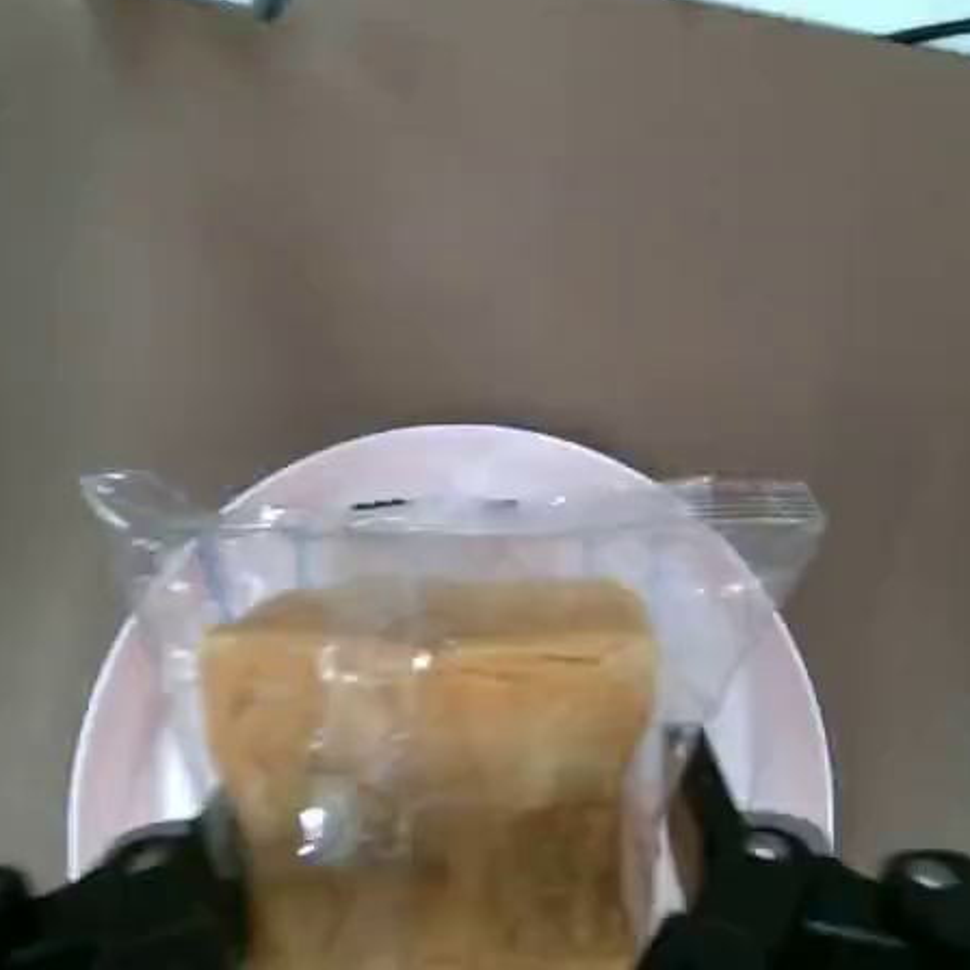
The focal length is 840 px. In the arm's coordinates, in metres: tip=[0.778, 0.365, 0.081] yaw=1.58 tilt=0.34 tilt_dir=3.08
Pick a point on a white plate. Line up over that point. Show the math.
White plate: at (780, 730)
Where the gripper would land: (487, 747)
Gap right in the image ≈ 0.071 m
Gap up in the image ≈ -0.003 m
Image right, in the arm's axes = (cos(yaw), sin(yaw)) = (cos(1.58), sin(1.58)) = (-0.009, 1.000)
Image up, in the arm's axes = (-sin(yaw), cos(yaw)) = (-1.000, -0.009)
Move = gap right × image right + gap up × image up = 0.071 × (-0.009, 1.000) + (-0.003) × (-1.000, -0.009) = (0.002, 0.071) m
Goal = tip + move = (0.778, 0.365) + (0.002, 0.071) = (0.780, 0.436) m
Length of the move = √(0.002² + 0.071²) = 0.071 m
Already lined up (within 0.02 m)? 0.071 ≥ 0.02, so no
